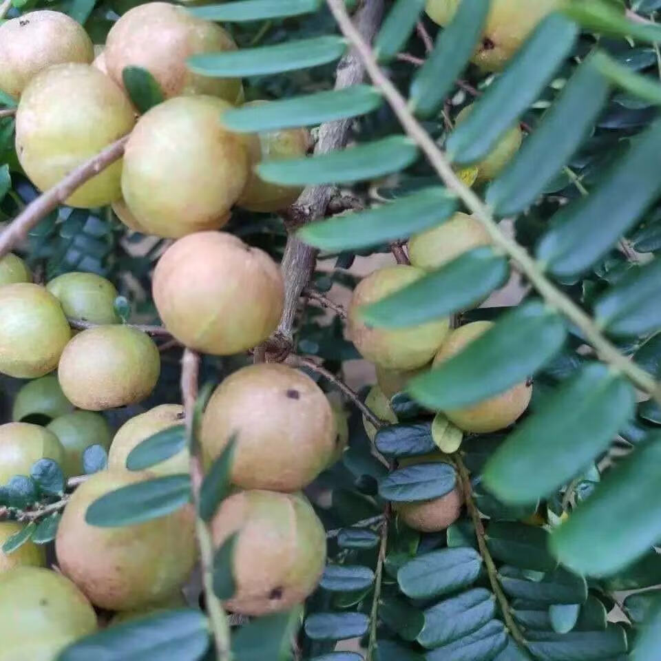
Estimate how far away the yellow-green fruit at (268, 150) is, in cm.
15.0
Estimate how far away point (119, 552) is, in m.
0.12
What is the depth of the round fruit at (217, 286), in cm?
12.7
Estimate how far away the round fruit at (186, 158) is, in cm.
13.1
